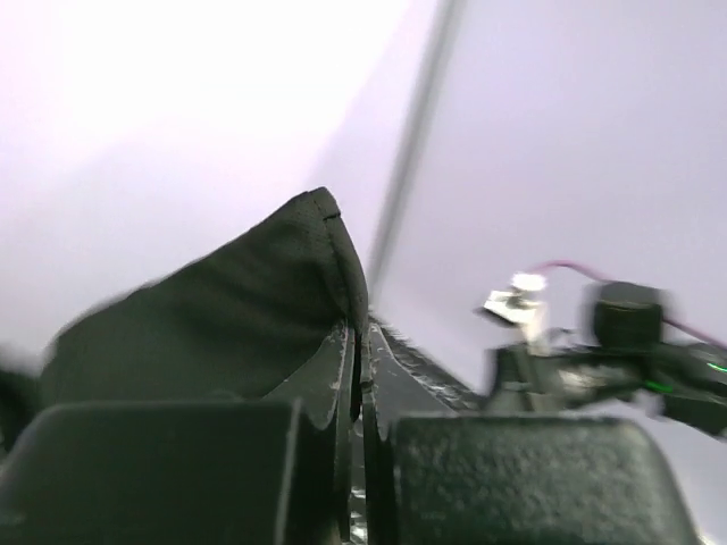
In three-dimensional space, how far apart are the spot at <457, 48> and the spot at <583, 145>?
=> About 12.6 inches.
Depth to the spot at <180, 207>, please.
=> About 26.6 inches.
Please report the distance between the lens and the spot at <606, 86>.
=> About 28.6 inches.
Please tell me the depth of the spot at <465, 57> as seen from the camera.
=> About 34.3 inches.
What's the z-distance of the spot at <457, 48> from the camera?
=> About 34.5 inches.
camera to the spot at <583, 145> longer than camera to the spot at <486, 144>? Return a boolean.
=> False
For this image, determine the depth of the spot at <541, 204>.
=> About 32.8 inches.
